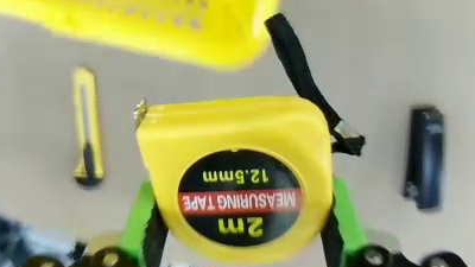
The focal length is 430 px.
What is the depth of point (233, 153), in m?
0.114
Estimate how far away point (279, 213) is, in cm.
11.8
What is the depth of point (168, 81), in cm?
44.3
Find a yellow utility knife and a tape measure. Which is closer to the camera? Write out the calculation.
Yellow utility knife: at (88, 172), depth ≈ 46.9 cm
Tape measure: at (241, 166), depth ≈ 11.5 cm
Depths: 11.5 < 46.9
Closer: tape measure
